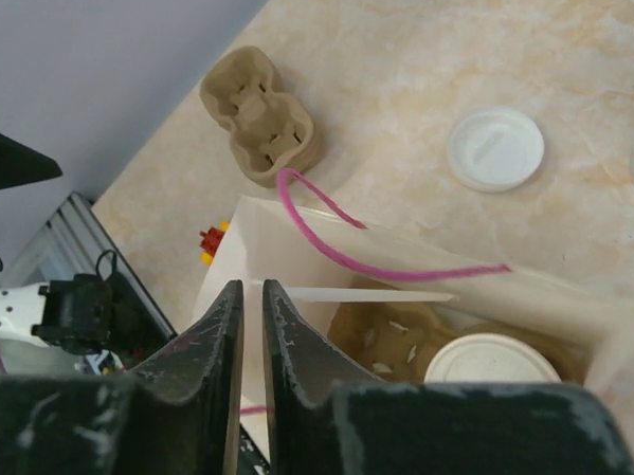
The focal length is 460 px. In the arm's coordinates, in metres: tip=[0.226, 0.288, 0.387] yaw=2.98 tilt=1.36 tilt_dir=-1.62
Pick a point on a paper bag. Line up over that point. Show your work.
Paper bag: at (395, 249)
Where the gripper would land: (426, 396)
Error right in the image ≈ 0.026 m, ignoring height (the point only appears left of the landing spot because of the viewpoint)
Error up in the image ≈ 0.060 m
Image right, in the arm's axes = (cos(yaw), sin(yaw)) = (cos(2.98), sin(2.98)) = (-0.987, 0.161)
Image up, in the arm's axes = (-sin(yaw), cos(yaw)) = (-0.161, -0.987)
Move = error right × image right + error up × image up = 0.026 × (-0.987, 0.161) + 0.060 × (-0.161, -0.987) = (-0.035, -0.055) m
Target = tip + move = (0.226, 0.288) + (-0.035, -0.055) = (0.191, 0.233) m
Distance to move = √((-0.035)² + (-0.055)²) = 0.065 m
Lined up before moving (within 0.02 m)? 0.065 ≥ 0.02, so no
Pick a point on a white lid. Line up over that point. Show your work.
White lid: at (494, 145)
Where the gripper would land: (426, 396)
Error right in the image ≈ 0.111 m
Error up in the image ≈ 0.241 m
Image right, in the arm's axes = (cos(yaw), sin(yaw)) = (cos(2.98), sin(2.98)) = (-0.987, 0.161)
Image up, in the arm's axes = (-sin(yaw), cos(yaw)) = (-0.161, -0.987)
Move = error right × image right + error up × image up = 0.111 × (-0.987, 0.161) + 0.241 × (-0.161, -0.987) = (-0.148, -0.220) m
Target = tip + move = (0.226, 0.288) + (-0.148, -0.220) = (0.078, 0.068) m
Distance to move = √((-0.148)² + (-0.220)²) = 0.265 m
Lined up before moving (within 0.02 m)? 0.265 ≥ 0.02, so no
